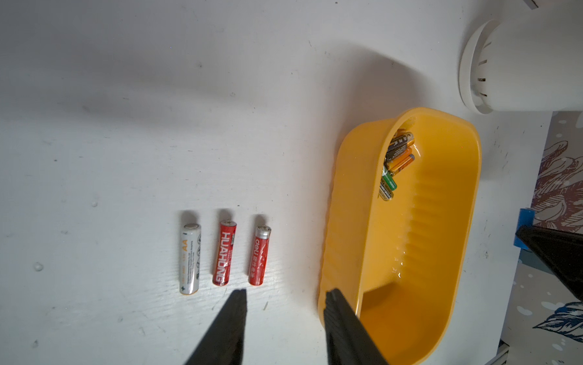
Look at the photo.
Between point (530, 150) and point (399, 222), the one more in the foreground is point (399, 222).
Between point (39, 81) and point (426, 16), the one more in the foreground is point (39, 81).
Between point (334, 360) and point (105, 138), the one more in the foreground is point (334, 360).
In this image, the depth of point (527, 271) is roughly 58.9cm.
